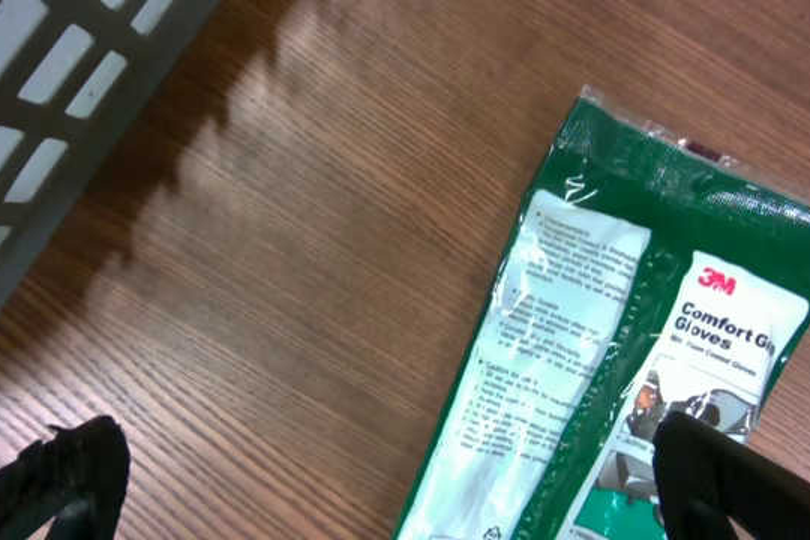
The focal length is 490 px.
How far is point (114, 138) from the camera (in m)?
0.211
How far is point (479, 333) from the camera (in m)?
0.212
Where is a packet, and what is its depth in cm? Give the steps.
Pixel: (665, 269)
Edge pixels: (484, 309), (749, 432)
Size in pixels = √((749 - 484)² + (432 - 309)²) = 292 px
Real size ≈ 12.8 cm
Depth = focal length × real size / size in pixels = 490 × 12.8 / 292 = 21.5 cm
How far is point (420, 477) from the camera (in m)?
0.211
